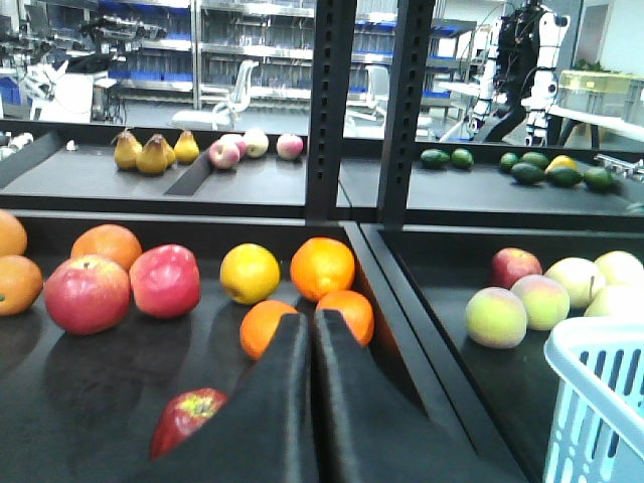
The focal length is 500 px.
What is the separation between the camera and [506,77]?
2539 mm

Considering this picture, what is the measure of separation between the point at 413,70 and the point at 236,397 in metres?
0.765

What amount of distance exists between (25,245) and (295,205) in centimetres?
43.9

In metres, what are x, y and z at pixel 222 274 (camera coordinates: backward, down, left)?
(-0.683, 0.074, 0.123)

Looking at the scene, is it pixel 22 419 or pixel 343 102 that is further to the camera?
pixel 343 102

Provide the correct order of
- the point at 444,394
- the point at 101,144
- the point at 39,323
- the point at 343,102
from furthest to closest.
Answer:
1. the point at 101,144
2. the point at 343,102
3. the point at 39,323
4. the point at 444,394

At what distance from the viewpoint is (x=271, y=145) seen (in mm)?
1612

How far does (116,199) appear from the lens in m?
0.900

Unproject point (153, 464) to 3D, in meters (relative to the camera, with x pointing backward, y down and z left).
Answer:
(-0.066, 0.032, 0.021)

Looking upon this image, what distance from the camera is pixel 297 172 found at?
1420 millimetres

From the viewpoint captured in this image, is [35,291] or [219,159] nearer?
[35,291]

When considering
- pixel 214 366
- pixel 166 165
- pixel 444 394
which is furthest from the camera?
pixel 166 165

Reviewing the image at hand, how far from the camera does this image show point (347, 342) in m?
0.104

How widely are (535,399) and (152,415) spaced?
0.407 meters

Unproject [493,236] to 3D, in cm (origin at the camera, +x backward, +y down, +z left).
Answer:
(-85.6, 2.8, -31.0)

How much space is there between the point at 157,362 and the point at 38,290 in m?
0.206

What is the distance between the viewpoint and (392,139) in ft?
2.669

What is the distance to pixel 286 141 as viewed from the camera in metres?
1.506

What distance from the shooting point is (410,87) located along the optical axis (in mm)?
787

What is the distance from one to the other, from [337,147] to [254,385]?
76.8 centimetres

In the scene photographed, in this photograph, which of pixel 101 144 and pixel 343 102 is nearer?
pixel 343 102

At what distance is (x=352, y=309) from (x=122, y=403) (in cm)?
26.1

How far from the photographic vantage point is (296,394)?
0.259ft
